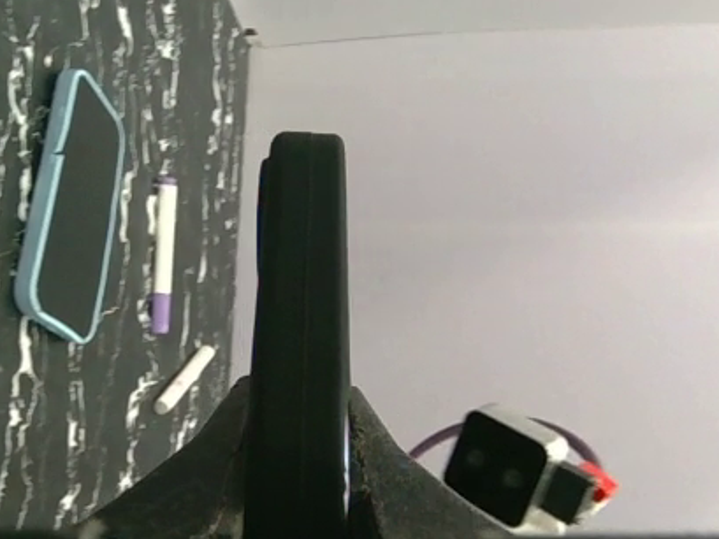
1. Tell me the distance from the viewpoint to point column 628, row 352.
About 784 millimetres
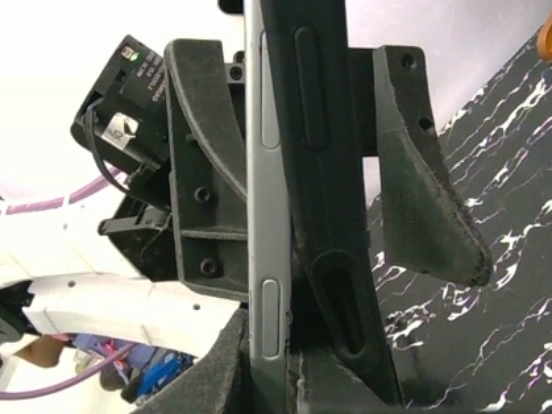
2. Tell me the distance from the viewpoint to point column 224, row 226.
About 233 millimetres
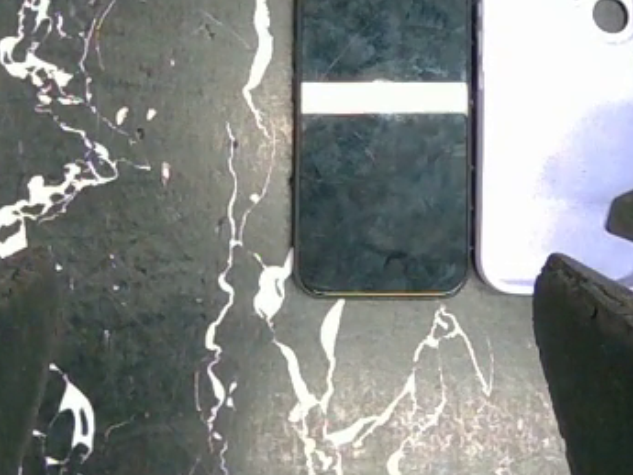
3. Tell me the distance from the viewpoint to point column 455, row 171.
About 326 millimetres
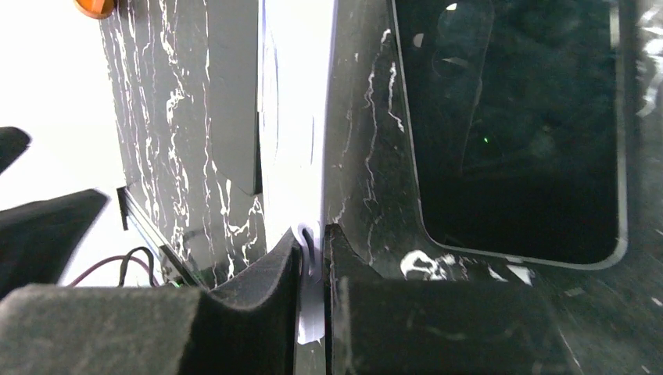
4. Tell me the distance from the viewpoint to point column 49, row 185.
About 541 millimetres
